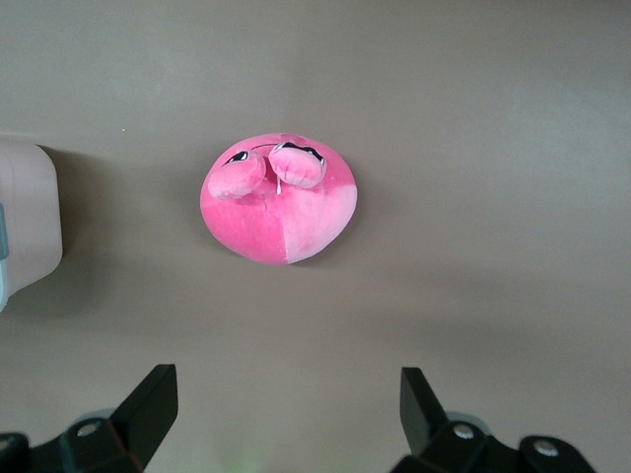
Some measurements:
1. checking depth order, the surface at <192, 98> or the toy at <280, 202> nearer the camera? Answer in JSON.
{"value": "toy at <280, 202>"}
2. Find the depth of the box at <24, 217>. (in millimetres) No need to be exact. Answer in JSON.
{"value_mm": 454}
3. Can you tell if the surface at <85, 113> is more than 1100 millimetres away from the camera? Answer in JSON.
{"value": false}
